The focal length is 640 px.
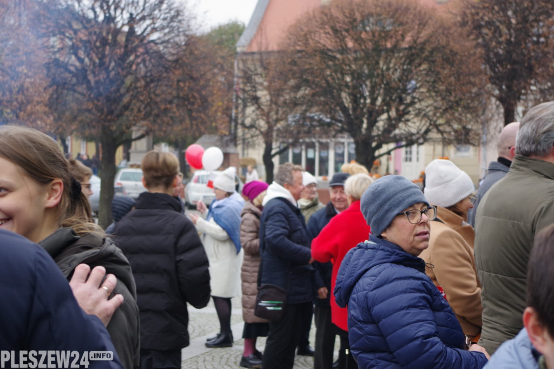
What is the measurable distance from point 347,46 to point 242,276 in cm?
1791

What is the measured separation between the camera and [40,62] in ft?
60.4

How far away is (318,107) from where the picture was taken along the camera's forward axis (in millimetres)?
24266

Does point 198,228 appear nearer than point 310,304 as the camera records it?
No

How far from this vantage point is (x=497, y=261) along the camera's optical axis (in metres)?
2.97

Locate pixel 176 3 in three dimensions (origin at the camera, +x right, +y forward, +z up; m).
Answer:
(-3.31, 20.88, 5.93)

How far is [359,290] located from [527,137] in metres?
1.11

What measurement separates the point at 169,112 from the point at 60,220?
19.6 meters

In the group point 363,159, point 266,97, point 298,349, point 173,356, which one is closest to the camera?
point 173,356

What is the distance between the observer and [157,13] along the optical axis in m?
20.7

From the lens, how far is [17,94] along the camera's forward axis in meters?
16.9

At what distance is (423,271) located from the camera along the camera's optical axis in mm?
2910

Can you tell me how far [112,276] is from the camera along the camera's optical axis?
1.99m

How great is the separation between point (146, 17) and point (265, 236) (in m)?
16.4

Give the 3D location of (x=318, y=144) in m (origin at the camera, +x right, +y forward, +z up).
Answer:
(1.99, 30.59, 1.91)

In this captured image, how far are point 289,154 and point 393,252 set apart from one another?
39816 millimetres

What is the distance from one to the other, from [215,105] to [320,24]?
6.74 meters

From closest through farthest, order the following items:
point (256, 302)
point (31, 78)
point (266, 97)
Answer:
point (256, 302) → point (31, 78) → point (266, 97)

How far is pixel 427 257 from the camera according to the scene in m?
3.38

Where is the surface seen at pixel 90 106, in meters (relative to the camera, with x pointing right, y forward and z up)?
(-5.82, 19.88, 2.44)

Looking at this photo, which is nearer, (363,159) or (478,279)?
(478,279)

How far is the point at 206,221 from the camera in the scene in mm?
7305

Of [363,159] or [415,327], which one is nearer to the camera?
[415,327]
